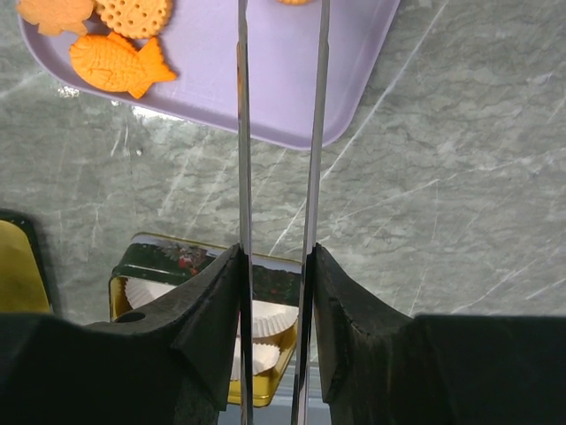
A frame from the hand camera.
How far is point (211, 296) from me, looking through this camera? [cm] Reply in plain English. Point (211, 296) sits about 9.0 cm away.
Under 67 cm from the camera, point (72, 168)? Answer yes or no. Yes.
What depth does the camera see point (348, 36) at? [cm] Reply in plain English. Close to 23.0 cm.
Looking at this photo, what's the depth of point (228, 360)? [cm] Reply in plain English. The camera is 10.5 cm from point (228, 360).
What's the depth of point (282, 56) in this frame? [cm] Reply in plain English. Somewhere near 23.6 cm.
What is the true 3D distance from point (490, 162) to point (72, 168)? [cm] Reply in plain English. roughly 34.3 cm
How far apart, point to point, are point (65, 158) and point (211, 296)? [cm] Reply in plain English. About 25.4 cm.
